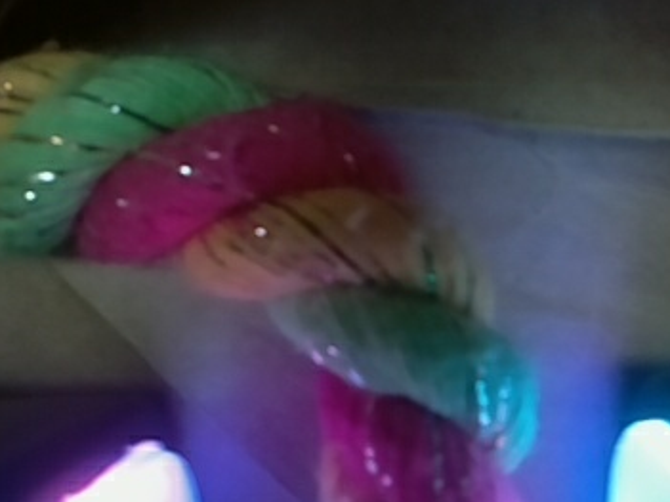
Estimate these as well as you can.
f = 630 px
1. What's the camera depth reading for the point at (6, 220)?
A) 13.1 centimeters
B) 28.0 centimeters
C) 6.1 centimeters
C) 6.1 centimeters
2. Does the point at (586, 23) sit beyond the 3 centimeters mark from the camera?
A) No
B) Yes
B) Yes
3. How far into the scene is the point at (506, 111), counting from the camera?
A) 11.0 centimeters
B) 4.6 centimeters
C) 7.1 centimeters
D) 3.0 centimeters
C) 7.1 centimeters
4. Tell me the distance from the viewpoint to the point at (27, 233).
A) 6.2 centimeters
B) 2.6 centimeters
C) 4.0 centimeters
A) 6.2 centimeters
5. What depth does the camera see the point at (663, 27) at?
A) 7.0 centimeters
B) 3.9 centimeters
A) 7.0 centimeters
